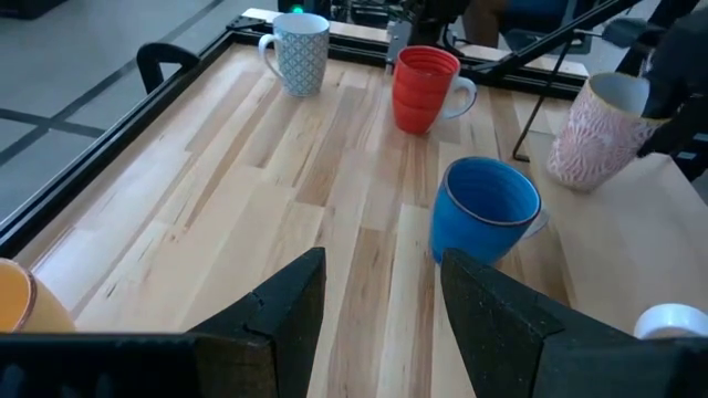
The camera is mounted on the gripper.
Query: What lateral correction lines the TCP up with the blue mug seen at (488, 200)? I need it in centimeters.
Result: 12.4 cm right
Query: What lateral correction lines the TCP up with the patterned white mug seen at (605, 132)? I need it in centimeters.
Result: 23.7 cm right
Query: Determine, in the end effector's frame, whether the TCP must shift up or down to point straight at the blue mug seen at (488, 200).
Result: down
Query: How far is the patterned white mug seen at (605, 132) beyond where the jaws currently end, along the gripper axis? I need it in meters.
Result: 0.260 m
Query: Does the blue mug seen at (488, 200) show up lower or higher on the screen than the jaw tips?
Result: higher
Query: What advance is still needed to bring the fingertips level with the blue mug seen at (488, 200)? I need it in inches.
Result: 9.8 in
